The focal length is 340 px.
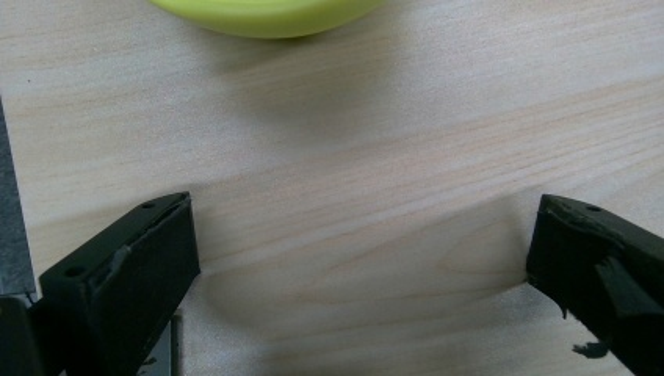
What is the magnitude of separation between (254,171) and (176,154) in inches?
0.92

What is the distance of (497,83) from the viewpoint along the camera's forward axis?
0.326 feet

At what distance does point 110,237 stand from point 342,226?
55mm

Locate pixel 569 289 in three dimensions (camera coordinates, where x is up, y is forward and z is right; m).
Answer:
(-0.022, 0.074, 0.052)

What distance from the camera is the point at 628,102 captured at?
99mm

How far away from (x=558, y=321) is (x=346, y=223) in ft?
0.215

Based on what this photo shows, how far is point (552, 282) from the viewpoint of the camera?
78 mm

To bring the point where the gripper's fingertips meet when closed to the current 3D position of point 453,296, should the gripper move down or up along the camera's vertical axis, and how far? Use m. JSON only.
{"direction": "down", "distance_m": 0.023}

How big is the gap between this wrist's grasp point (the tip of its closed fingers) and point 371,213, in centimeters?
1.7

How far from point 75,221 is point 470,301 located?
0.115m

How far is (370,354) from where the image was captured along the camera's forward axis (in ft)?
0.309

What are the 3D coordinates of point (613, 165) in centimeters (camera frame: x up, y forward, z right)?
(0.7, 9.7, 8.1)

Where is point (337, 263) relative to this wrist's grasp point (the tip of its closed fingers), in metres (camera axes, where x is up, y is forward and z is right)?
(-0.014, -0.018, -0.008)

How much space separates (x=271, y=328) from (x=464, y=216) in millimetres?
63

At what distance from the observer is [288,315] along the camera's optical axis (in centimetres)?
9.5

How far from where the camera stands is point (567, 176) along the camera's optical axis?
97 mm

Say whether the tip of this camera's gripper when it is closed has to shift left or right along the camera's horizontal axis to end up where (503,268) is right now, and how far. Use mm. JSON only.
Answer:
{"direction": "right", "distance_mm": 39}

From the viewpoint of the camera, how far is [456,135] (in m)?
0.098

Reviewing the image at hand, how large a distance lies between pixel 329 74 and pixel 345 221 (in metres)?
0.043

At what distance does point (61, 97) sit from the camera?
0.327 ft

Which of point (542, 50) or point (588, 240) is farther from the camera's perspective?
point (542, 50)

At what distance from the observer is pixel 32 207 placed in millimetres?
97

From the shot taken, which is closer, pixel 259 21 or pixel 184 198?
pixel 259 21

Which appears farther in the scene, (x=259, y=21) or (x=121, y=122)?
(x=121, y=122)

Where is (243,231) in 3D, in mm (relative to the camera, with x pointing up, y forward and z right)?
(-12, 97, -25)
